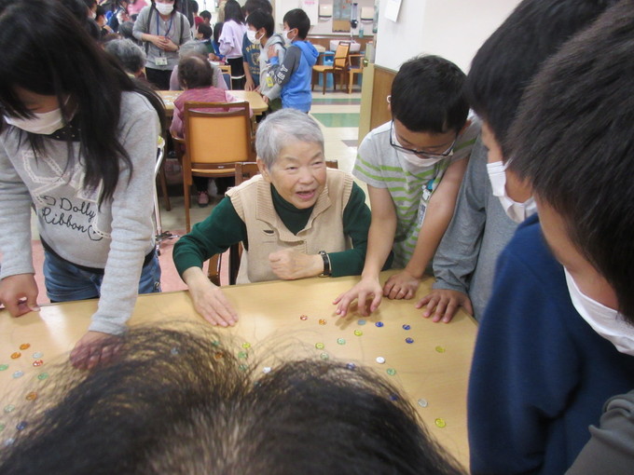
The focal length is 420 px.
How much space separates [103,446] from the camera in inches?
12.4

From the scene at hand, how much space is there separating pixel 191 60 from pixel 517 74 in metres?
3.38

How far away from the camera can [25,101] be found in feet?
2.84

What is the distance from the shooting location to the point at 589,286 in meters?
0.45

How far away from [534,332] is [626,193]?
1.00ft

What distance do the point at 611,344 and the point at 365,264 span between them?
823mm

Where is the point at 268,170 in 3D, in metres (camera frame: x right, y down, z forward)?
(-0.16, -0.22, 1.38)

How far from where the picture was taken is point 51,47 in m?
0.81

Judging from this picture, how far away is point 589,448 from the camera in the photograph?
1.32 ft

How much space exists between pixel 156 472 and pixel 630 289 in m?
0.41

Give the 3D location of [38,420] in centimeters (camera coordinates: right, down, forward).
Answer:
(-23, 15, 34)

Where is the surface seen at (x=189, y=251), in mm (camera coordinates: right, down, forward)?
(-402, 43, 1335)

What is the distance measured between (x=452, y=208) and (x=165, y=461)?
3.68 feet

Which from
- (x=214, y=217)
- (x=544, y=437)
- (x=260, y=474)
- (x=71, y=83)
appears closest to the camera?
(x=260, y=474)

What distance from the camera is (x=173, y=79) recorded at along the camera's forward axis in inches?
182

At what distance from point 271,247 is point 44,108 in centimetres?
77

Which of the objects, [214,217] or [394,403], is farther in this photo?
[214,217]

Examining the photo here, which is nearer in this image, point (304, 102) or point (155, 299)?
point (155, 299)

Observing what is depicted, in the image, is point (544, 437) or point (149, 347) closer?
point (149, 347)

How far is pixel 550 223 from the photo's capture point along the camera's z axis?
41 cm

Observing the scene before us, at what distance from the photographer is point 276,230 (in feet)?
4.74

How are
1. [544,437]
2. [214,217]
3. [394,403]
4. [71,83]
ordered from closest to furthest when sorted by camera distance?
[394,403] < [544,437] < [71,83] < [214,217]

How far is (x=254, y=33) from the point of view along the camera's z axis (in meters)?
4.97
